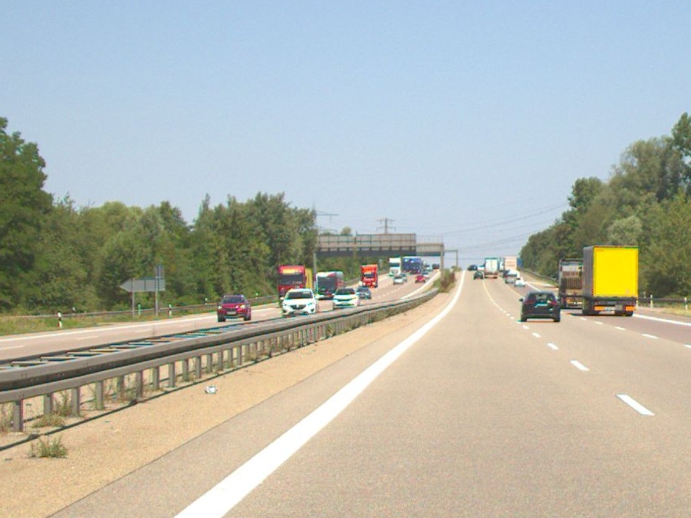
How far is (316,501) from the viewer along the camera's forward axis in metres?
19.4

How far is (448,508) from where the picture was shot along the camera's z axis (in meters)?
18.6

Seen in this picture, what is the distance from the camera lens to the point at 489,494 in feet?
66.0

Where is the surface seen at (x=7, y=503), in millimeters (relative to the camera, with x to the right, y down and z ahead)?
(-2380, 1714, 19150)

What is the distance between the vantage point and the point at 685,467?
23259 millimetres

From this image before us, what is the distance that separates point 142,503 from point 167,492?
3.75 ft

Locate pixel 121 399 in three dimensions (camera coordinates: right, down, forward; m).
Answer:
(-2.76, 1.72, 33.40)

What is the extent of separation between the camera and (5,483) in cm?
2123

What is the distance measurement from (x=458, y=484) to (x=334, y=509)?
8.47 feet

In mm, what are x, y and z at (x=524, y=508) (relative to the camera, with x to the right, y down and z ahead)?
(1249, 1730, 18728)

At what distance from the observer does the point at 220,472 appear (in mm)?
22228

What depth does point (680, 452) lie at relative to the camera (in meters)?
25.4

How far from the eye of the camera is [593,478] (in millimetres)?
21595

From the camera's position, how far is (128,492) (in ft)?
65.8
